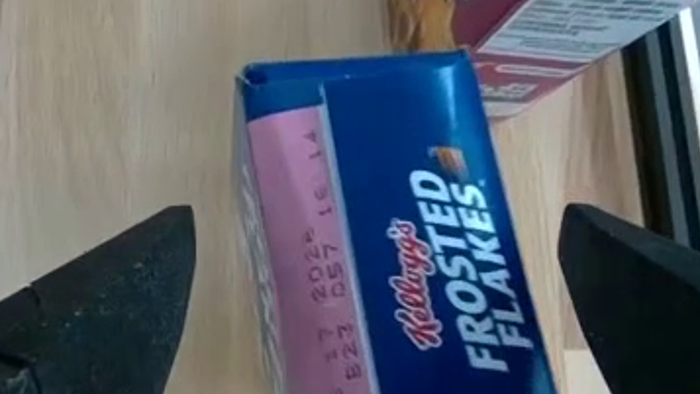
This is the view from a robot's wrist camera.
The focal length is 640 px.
[request] The surface at x=53, y=263: how much farther than the surface at x=434, y=291? In millimeters, please.
[reply] 109
[request] When you look at this picture and think about how far things are from the camera, which would you say is nearer, the surface at x=89, y=159 or the surface at x=375, y=289?
[reply] surface at x=375, y=289
[request] Where along the depth axis is the surface at x=567, y=49, counting from the camera? In millimeters, please.
[reply] 154
[request] depth from camera for the surface at x=246, y=22
In millimeters, please.
[reply] 231
[request] What's the depth of the surface at x=73, y=173 in this frame? In millimeters, please.
[reply] 214
